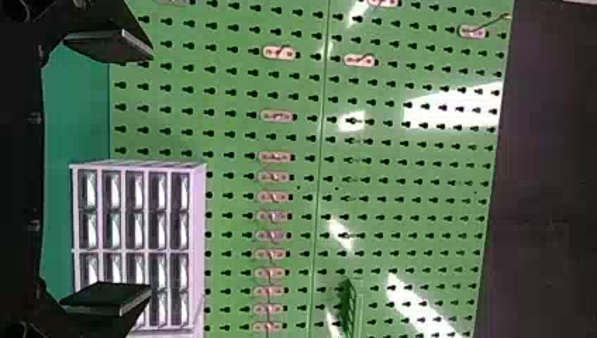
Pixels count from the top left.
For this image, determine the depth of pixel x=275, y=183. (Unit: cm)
75.9 cm.
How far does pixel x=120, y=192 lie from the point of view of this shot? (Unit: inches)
22.6 in.
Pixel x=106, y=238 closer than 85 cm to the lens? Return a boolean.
True
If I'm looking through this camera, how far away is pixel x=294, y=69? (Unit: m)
0.735 m.
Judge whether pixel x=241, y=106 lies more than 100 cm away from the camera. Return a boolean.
False
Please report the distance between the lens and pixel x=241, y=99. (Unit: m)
0.726 m.
